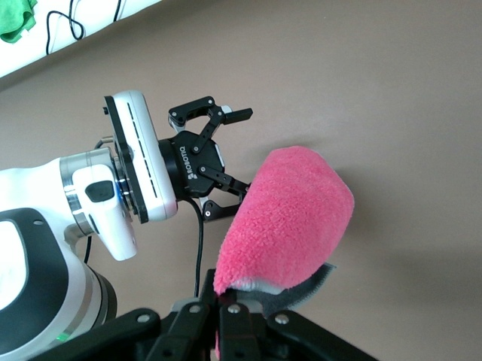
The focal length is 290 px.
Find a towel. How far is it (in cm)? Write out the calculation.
Position in the image: (290, 219)
Edge pixels: (239, 209), (330, 254)
Apparent size = √((330 − 239)² + (254 − 209)²) = 102 px
True size ≈ 6.2 cm
Distance = focal length × true size ÷ apparent size = 290 × 6.2 ÷ 102 = 17.6 cm
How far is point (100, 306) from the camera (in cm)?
27.6
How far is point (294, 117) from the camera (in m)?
0.535
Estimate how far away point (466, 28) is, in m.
0.429
